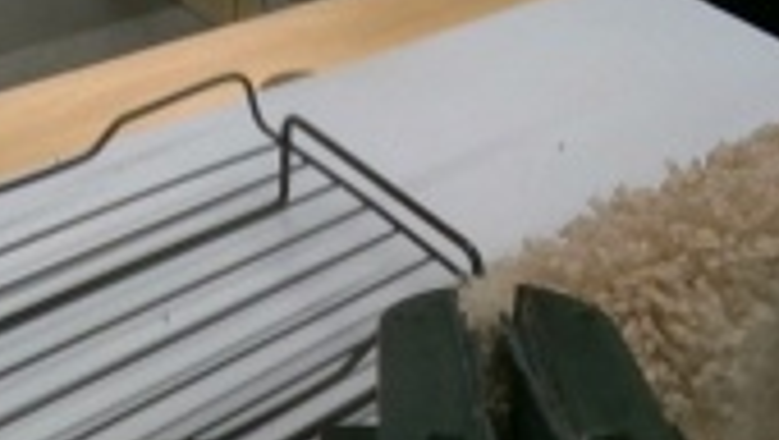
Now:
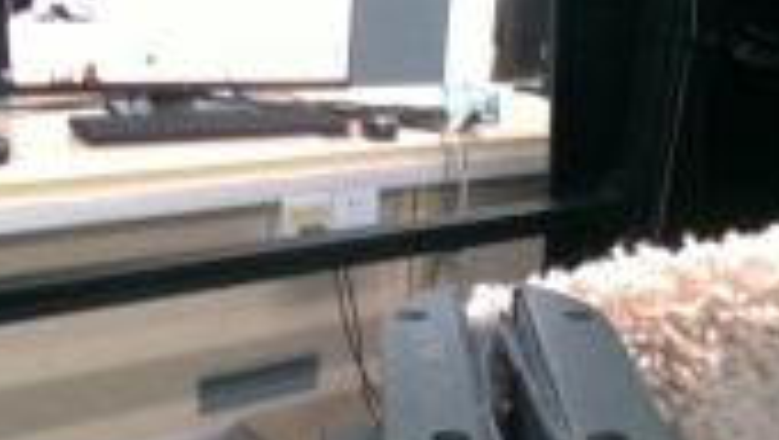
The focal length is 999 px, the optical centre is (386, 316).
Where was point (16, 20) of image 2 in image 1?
out of view
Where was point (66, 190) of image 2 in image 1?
out of view
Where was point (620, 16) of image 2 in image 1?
out of view
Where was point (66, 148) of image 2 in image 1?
out of view
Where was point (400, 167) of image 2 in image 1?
out of view
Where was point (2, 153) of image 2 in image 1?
out of view
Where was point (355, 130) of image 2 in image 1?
out of view
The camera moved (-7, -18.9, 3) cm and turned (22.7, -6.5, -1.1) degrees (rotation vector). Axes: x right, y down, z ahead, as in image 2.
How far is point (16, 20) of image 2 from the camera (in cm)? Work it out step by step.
In image 1: out of view, so can't triangulate
Depth by eye ≈ 148.6 cm
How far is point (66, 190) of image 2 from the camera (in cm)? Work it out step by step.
In image 1: out of view, so can't triangulate
Depth by eye ≈ 126.4 cm
